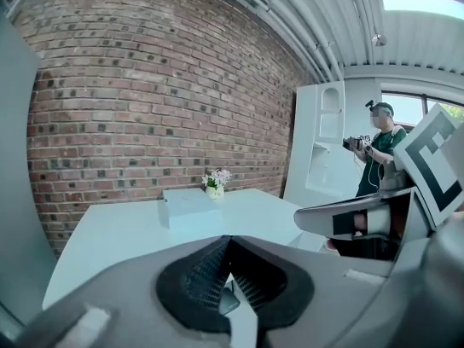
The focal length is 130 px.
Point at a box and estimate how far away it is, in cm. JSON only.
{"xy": [189, 209], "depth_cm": 54.3}
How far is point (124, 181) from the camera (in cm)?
59.2
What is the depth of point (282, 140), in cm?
133.5
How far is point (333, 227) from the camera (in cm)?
8.8
